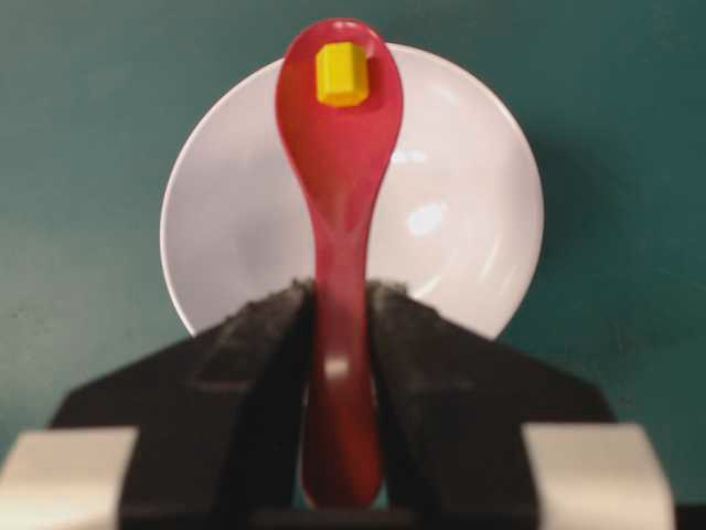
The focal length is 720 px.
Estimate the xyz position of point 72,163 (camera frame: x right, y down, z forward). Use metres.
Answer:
(-0.153, -0.062, 0.397)

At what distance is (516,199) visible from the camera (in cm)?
29.2

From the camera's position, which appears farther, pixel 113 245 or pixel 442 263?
pixel 113 245

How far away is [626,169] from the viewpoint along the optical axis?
1.108ft

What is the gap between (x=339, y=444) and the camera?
14.9 centimetres

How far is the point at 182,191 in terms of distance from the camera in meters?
0.306

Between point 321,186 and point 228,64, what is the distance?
0.867ft

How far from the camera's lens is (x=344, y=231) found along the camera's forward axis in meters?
0.159

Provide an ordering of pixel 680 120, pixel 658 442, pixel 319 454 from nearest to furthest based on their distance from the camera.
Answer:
pixel 319 454 → pixel 658 442 → pixel 680 120

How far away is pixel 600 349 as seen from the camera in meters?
0.313

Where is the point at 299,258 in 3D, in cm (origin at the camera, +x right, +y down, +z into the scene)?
(-2.3, -0.8, 33.5)

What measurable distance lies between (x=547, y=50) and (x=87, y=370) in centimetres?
28.2

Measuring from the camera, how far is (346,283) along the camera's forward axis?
0.514ft

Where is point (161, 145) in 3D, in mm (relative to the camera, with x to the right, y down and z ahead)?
(-102, -71, 390)

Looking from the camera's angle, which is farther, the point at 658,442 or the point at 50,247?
the point at 50,247

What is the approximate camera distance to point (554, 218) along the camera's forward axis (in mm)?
337

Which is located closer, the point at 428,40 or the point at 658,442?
the point at 658,442

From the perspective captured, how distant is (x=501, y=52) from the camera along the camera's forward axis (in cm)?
37.0

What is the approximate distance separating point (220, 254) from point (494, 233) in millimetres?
121

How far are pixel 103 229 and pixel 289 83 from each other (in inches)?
9.65

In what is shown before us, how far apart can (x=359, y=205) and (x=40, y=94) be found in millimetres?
328

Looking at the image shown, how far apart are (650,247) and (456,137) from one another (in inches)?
3.98

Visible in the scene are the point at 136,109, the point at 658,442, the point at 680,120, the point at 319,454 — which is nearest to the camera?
the point at 319,454
